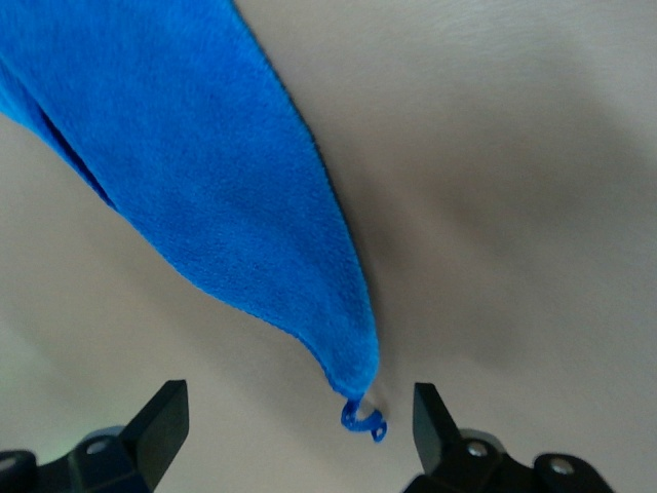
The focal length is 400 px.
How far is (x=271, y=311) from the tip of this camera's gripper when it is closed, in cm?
4.6

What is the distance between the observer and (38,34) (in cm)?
16.7

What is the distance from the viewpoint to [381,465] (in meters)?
0.22

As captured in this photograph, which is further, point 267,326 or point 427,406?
point 267,326

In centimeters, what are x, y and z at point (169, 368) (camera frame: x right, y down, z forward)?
(-10.1, 7.5, 24.8)

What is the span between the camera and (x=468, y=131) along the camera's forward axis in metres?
0.14

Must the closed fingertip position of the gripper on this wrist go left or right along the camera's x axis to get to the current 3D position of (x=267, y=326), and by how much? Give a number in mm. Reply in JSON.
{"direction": "left", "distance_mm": 23}

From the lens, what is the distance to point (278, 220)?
173 mm

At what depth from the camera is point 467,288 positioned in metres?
0.16

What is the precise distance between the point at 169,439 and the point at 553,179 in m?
0.16

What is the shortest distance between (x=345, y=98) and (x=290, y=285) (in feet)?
0.28

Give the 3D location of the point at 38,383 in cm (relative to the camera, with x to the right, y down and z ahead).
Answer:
(-22.9, 10.6, 30.7)

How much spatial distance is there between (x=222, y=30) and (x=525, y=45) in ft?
0.36

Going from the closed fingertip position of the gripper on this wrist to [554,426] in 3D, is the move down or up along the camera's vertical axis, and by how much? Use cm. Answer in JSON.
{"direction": "down", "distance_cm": 2.0}

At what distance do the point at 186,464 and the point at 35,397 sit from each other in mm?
143

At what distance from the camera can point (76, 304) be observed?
25.4cm

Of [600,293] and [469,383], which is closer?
[600,293]

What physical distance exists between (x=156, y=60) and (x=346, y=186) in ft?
0.31

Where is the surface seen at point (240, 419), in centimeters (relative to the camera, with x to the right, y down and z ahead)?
(-5.6, 10.6, 24.4)

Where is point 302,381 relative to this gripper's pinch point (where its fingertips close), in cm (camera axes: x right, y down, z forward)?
(-0.5, 1.3, 5.2)

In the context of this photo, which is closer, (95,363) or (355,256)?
(355,256)

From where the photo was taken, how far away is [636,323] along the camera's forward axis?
147mm

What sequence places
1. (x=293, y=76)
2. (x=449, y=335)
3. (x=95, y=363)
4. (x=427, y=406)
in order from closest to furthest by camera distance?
(x=427, y=406), (x=293, y=76), (x=449, y=335), (x=95, y=363)

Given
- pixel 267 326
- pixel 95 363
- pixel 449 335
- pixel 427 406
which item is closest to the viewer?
pixel 427 406

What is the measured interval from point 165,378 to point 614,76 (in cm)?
27.1

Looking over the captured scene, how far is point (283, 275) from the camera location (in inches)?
7.34

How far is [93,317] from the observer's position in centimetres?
25.3
